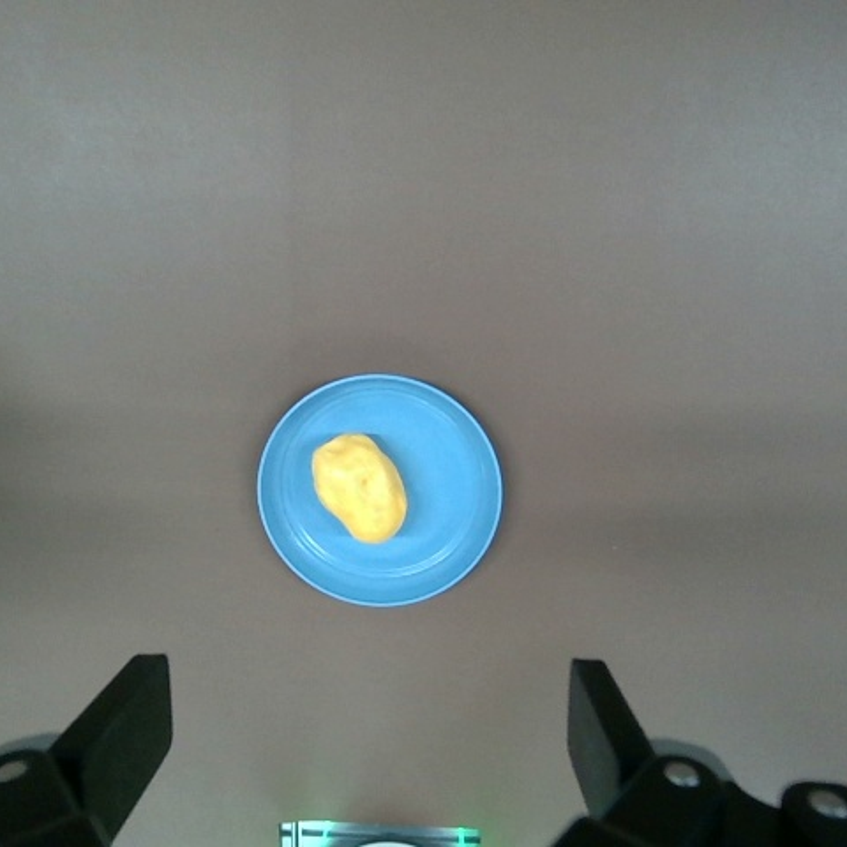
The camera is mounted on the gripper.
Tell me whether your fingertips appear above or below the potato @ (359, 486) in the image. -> Below.
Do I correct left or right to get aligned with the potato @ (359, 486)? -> Left.
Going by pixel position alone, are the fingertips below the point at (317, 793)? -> No.
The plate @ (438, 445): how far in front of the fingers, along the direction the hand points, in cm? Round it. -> 40 cm.
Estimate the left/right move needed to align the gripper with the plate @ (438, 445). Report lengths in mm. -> 29 mm to the right.
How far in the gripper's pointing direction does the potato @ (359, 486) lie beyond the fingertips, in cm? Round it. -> 35 cm.
